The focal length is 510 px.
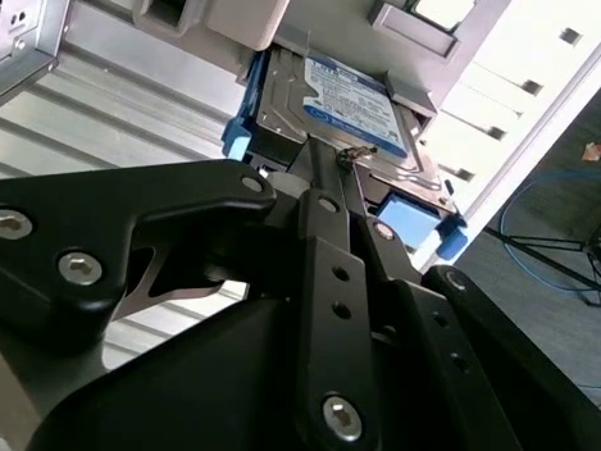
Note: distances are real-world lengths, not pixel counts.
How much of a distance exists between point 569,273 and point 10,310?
1325 mm

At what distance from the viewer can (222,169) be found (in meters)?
0.11

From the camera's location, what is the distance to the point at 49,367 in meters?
0.07

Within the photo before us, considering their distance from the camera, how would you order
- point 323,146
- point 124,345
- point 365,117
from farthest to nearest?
1. point 124,345
2. point 365,117
3. point 323,146

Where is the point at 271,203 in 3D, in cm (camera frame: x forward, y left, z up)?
(11.6, 0.7, 0.5)

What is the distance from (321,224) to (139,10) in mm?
236

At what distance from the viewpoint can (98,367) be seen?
7.3 cm

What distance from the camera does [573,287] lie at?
1529 mm

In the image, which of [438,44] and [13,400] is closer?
[13,400]

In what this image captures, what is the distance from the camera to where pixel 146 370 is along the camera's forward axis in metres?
0.07

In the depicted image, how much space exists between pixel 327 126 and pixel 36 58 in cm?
21.6

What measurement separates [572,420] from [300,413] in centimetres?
5.3

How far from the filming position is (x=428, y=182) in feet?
0.79

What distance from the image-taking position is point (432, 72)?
344mm

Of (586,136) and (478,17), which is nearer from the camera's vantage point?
(478,17)

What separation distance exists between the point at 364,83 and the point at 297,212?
222mm

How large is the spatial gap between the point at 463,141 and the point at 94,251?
349mm

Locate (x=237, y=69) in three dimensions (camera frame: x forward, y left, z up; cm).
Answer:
(34.7, 4.4, 10.8)

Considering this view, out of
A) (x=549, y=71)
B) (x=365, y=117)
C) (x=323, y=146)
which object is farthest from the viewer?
(x=549, y=71)

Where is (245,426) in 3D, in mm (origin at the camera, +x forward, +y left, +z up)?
(66, 7, -26)

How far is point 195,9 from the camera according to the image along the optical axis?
293mm

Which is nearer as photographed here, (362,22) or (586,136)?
(362,22)

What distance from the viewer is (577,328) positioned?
5.289 feet
